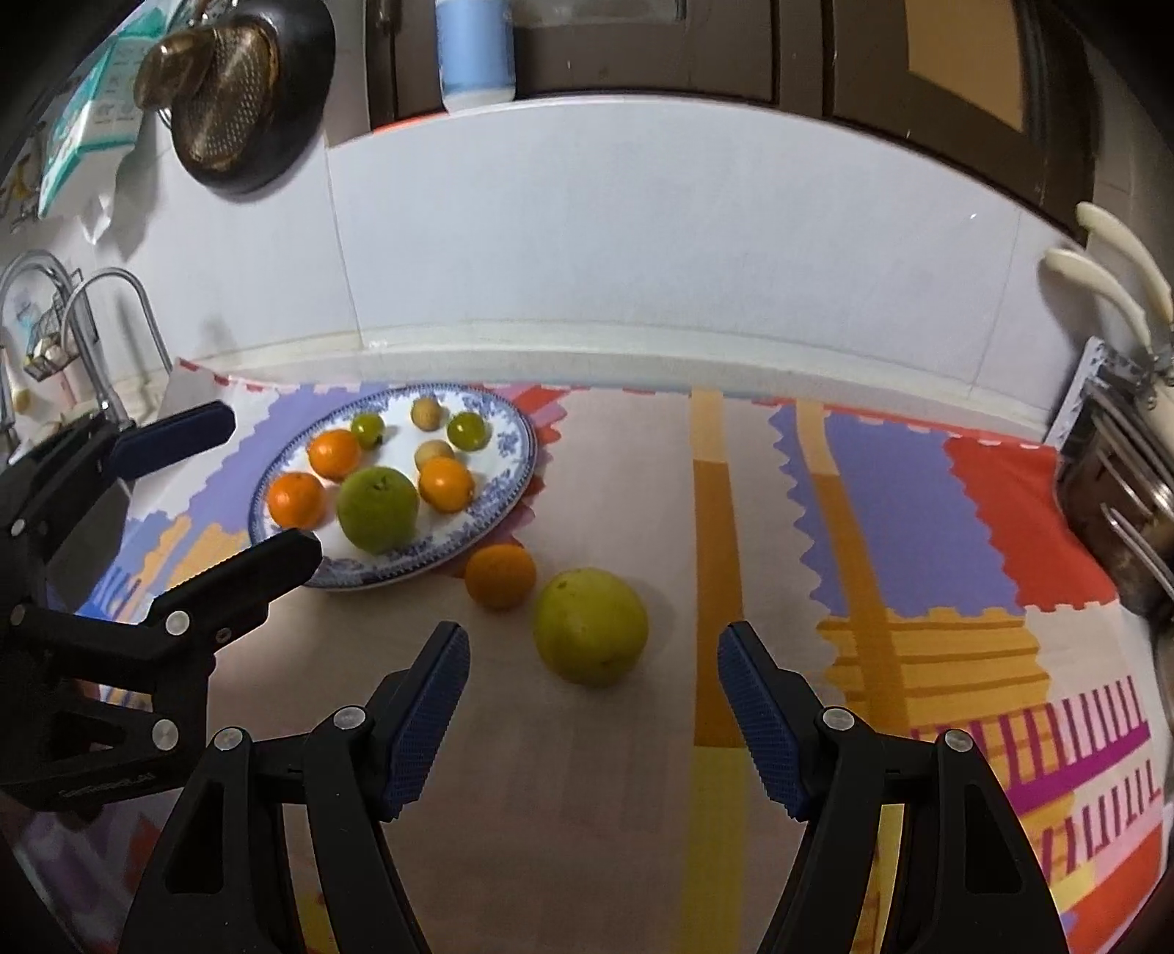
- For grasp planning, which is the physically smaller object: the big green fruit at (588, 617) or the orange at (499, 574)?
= orange
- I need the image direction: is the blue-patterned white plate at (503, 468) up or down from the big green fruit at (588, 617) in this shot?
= up
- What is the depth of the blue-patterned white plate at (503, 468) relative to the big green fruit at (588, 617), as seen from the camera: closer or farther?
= farther
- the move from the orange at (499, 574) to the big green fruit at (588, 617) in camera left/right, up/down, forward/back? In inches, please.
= right 1.7, then down 0.4, then back 1.5
